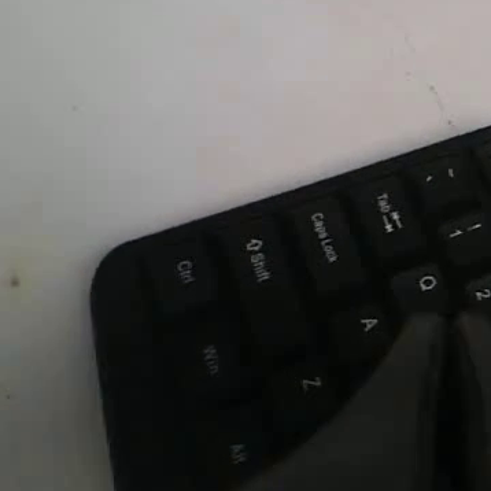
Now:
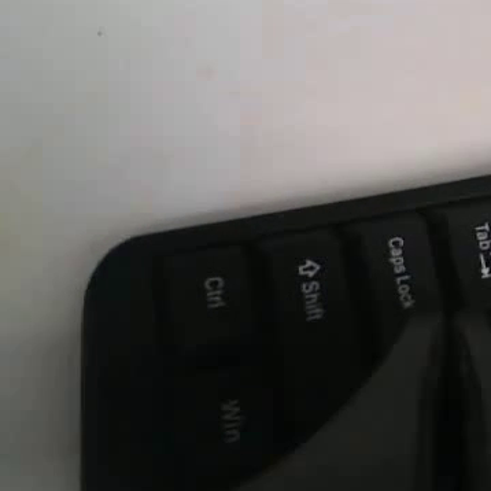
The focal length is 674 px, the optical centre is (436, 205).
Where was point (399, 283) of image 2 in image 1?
[324, 244]
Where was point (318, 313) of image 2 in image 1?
[266, 275]
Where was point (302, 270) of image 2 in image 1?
[249, 247]
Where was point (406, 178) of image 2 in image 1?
[328, 177]
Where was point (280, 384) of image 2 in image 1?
[244, 329]
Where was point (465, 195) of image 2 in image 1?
[369, 176]
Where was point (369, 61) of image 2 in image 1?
[288, 94]
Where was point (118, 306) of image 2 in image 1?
[115, 295]
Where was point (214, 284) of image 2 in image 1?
[184, 266]
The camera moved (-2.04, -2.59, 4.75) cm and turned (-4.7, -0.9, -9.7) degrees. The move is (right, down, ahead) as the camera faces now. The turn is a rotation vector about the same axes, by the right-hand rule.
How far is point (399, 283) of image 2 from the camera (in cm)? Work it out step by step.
In image 1: (324, 244)
Lens distortion: small
With the camera's turn undone = (324, 244) rotated by (4.7, 0.9, 9.7) degrees = (335, 170)
Parallax in y = 170 - 283 = -113 px
Pixels from centre = 170 - 205 = -35 px
Depth = (focal length · move down - pixels from centre · move ahead) / parallax = (674 · (-2.59) - (-35) · 4.75) / (-113) = (-1745.66 - (-166.25)) / (-113) = -1579.41 / (-113) = 14.0 cm
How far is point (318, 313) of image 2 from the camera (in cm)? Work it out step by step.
In image 1: (266, 275)
Lens distortion: small
With the camera's turn undone = (266, 275) rotated by (4.7, 0.9, 9.7) degrees = (273, 191)
Parallax in y = 191 - 313 = -122 px
Pixels from centre = 191 - 205 = -14 px
Depth = (focal length · move down - pixels from centre · move ahead) / parallax = (674 · (-2.59) - (-14) · 4.75) / (-122) = (-1745.66 - (-66.5)) / (-122) = -1679.16 / (-122) = 13.8 cm
